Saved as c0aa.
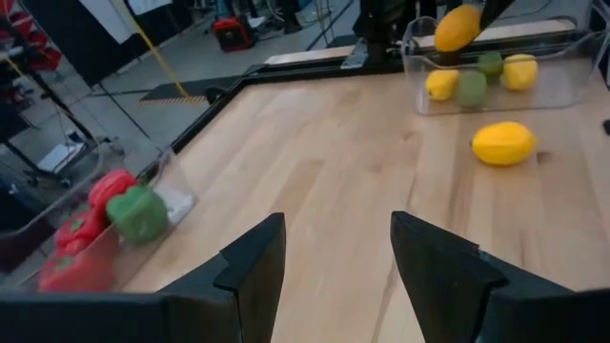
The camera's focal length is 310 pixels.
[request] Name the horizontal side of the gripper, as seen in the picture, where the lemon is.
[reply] Right.
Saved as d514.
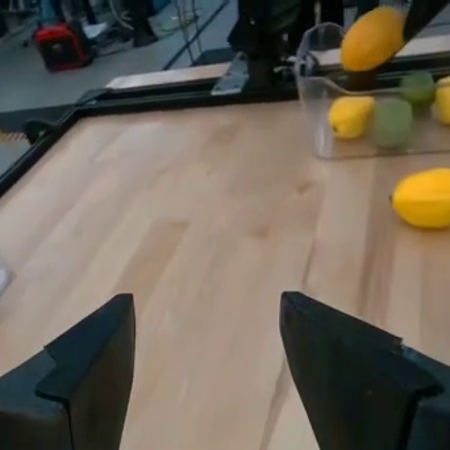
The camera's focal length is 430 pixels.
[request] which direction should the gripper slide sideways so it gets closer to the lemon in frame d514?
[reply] Right.
